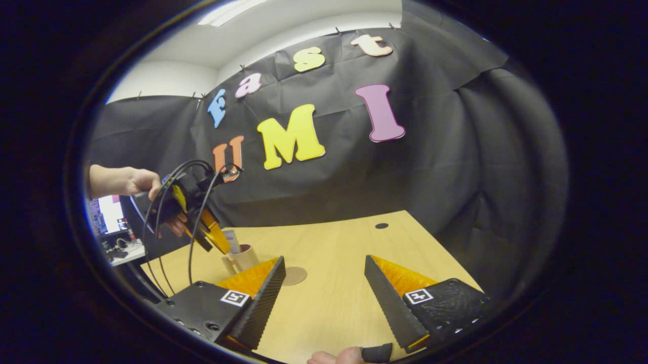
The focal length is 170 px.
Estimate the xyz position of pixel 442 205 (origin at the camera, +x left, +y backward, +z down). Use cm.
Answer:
(-55.1, -61.3, 10.1)

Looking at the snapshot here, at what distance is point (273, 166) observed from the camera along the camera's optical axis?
83.7 cm

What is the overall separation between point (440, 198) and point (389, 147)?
14.40 inches

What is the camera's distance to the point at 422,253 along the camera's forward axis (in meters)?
0.34

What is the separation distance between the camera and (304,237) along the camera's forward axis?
2.128 feet

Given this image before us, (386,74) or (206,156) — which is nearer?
(386,74)

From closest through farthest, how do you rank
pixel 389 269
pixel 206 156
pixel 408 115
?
pixel 389 269 < pixel 408 115 < pixel 206 156

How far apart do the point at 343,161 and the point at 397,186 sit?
28.0cm

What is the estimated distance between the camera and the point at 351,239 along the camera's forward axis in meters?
0.55

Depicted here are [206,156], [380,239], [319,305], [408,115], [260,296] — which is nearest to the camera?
[260,296]

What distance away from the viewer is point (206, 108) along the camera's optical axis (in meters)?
1.05

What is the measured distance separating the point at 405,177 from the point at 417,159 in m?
0.11

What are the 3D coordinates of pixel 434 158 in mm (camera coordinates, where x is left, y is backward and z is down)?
(-487, -596, -140)

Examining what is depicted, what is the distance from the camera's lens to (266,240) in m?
0.67

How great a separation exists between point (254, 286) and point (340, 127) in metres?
0.75

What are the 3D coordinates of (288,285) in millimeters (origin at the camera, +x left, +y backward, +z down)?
(91, -325, 280)

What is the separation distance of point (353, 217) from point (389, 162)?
0.34 meters

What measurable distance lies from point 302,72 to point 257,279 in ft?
3.62

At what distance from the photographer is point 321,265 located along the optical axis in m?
0.41

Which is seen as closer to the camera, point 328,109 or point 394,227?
point 394,227

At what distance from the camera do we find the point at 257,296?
0.08 m

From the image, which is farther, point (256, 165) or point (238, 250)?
point (256, 165)

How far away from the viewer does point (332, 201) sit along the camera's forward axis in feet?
2.54
